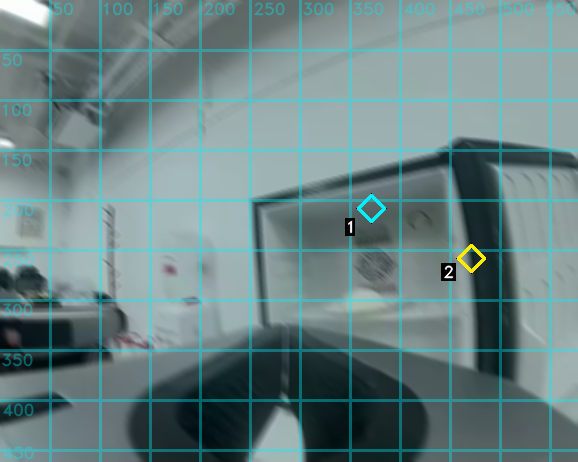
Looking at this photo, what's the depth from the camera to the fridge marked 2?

About 0.310 metres

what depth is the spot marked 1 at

About 0.555 metres

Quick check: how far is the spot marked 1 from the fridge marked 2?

About 0.273 metres

